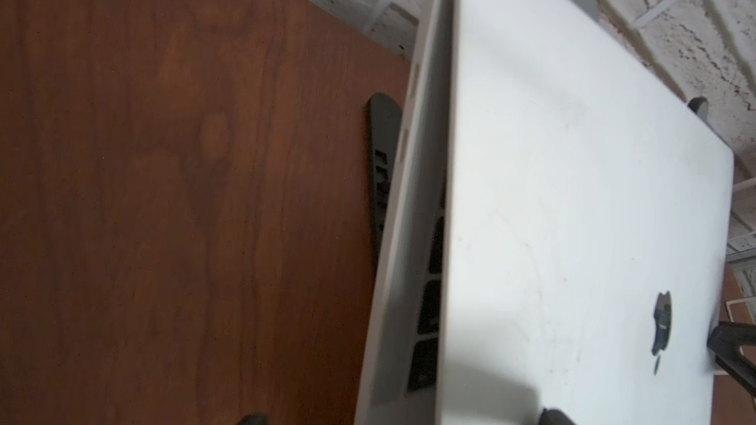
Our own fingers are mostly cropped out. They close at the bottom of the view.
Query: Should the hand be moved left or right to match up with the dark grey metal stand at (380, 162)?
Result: left
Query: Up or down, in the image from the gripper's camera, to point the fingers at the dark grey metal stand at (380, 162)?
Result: up
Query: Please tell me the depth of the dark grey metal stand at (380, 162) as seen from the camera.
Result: about 22.3 cm
